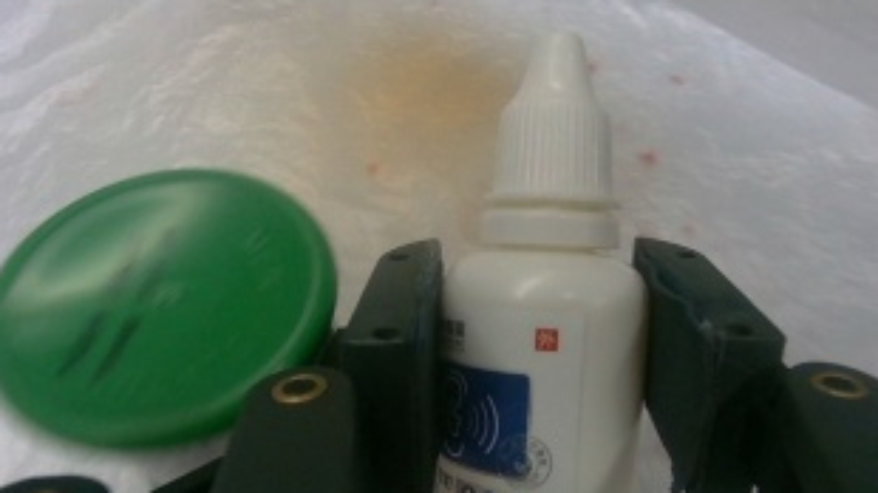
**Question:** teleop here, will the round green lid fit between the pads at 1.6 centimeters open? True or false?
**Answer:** False.

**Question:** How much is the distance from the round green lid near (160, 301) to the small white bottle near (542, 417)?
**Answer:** That's roughly 4.8 centimeters.

